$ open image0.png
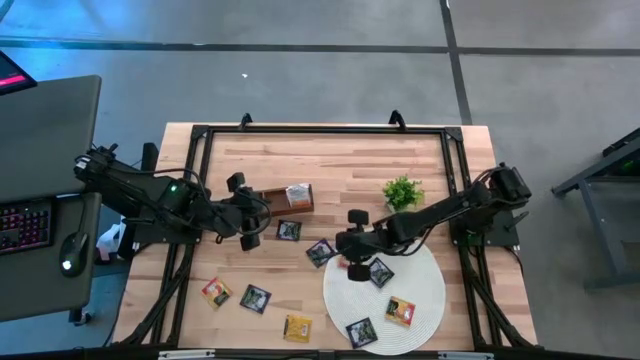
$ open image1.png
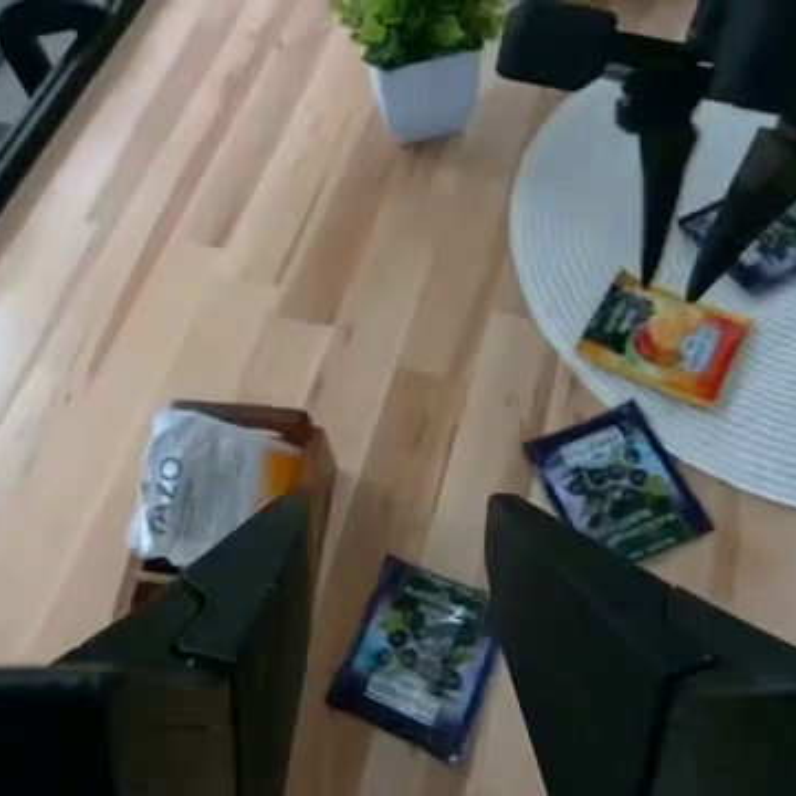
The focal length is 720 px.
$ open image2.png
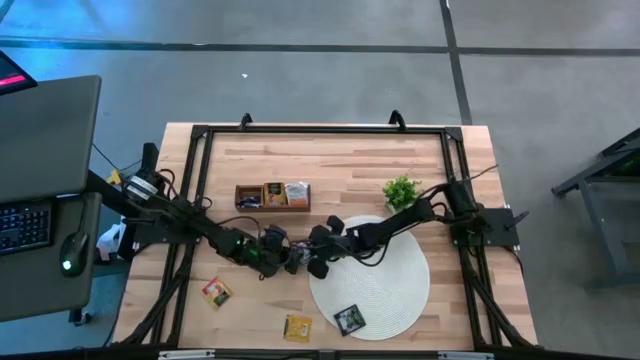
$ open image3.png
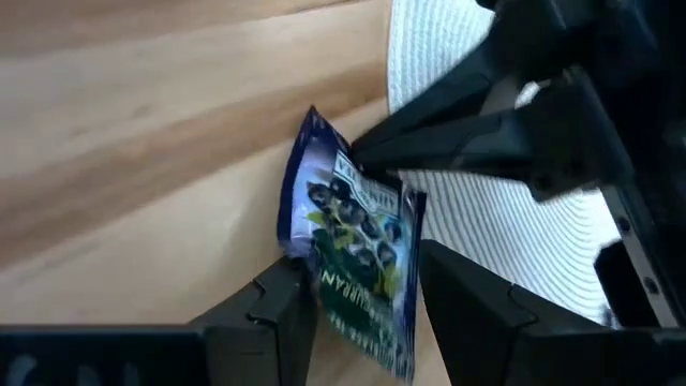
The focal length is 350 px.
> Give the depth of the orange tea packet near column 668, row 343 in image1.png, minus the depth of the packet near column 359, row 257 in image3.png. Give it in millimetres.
280 mm.
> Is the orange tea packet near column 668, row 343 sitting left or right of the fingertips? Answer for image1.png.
Right.
